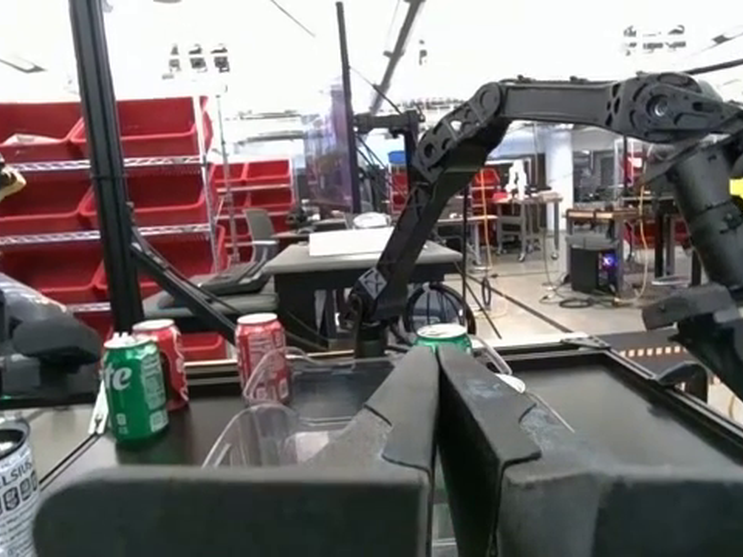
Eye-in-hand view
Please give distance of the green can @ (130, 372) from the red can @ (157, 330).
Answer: 8 cm.
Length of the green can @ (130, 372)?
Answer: 13 cm.
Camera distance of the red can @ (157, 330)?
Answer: 68 cm.
